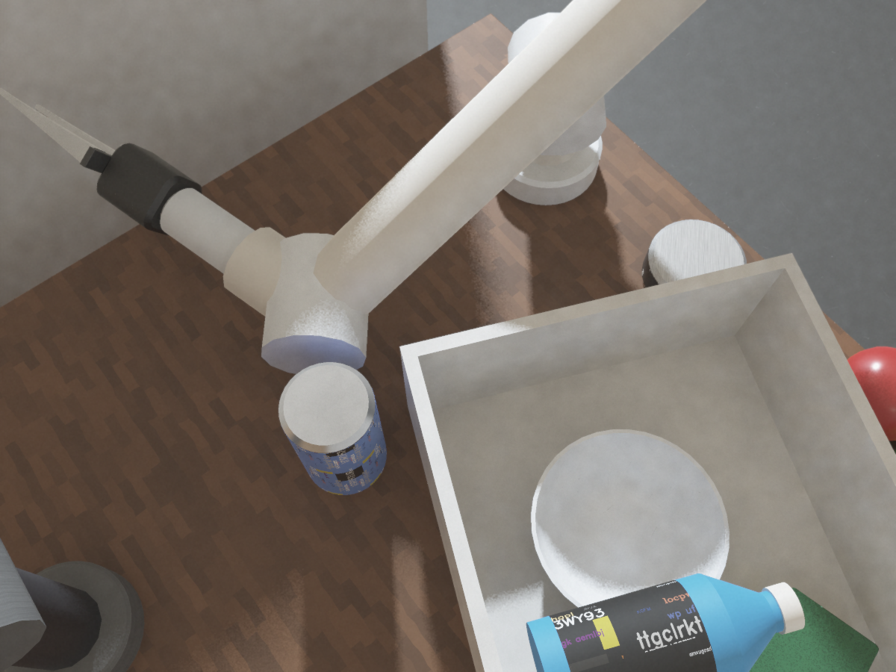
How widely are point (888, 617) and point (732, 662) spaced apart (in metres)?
0.161

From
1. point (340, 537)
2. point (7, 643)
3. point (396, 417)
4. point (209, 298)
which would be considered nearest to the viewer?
point (7, 643)

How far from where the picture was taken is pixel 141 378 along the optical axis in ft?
2.270

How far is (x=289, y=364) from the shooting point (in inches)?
24.87

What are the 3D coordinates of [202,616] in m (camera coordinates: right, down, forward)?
(-0.184, 0.211, 0.610)

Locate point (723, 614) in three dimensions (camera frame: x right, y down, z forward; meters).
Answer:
(0.169, 0.170, 0.498)

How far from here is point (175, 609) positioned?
2.008 feet

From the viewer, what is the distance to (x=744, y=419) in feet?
2.207

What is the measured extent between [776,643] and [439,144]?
421 mm

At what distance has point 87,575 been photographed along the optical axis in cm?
58.9

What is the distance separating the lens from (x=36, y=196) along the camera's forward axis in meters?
0.826

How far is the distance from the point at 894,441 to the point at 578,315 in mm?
303

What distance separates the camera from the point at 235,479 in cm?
65.5

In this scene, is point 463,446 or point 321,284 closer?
point 321,284

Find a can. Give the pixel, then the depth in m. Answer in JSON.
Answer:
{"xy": [334, 427], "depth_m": 0.545}

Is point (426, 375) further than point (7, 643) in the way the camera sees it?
Yes

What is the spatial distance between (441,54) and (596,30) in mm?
349

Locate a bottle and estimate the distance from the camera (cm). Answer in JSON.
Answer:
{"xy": [667, 629], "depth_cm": 49.6}

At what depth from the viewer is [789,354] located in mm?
622
